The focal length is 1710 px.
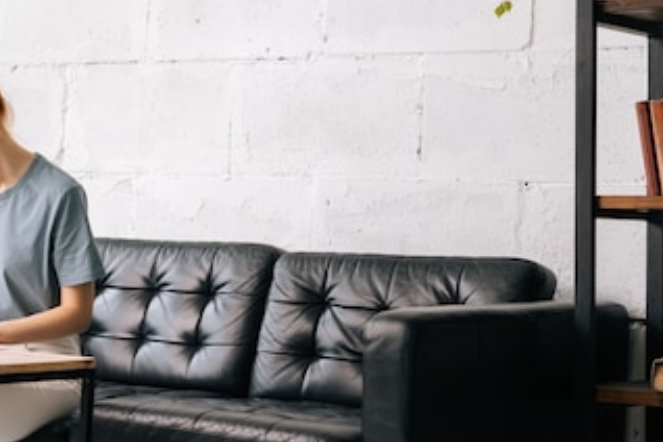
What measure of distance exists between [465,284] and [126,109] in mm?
1420

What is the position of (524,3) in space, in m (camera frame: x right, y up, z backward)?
(0.47, 0.53, -4.27)

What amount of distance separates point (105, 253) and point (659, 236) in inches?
57.9

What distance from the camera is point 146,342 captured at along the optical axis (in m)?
4.34

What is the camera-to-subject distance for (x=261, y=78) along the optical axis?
15.4ft

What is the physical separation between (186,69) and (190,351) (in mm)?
959

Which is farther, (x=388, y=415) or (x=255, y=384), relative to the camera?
(x=255, y=384)

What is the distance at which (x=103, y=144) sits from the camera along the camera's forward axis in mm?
5020

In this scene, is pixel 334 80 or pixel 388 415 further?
pixel 334 80

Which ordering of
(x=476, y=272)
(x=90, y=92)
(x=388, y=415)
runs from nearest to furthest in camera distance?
(x=388, y=415) → (x=476, y=272) → (x=90, y=92)

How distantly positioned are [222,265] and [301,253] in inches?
8.4

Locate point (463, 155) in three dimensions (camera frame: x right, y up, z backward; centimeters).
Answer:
(33, 16, -435)

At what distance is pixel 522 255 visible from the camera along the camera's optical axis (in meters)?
4.26

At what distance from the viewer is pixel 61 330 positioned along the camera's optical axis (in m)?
3.53

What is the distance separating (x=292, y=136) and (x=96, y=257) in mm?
1136

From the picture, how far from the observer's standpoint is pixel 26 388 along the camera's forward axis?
141 inches

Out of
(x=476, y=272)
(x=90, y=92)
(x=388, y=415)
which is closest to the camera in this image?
(x=388, y=415)

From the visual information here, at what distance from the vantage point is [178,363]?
4.25m

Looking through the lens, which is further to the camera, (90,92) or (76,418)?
(90,92)

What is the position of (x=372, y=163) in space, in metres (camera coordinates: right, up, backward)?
(0.11, 0.15, -4.50)

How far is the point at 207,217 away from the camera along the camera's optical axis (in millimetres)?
4794

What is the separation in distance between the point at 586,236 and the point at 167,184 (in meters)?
1.57

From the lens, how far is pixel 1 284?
3639mm
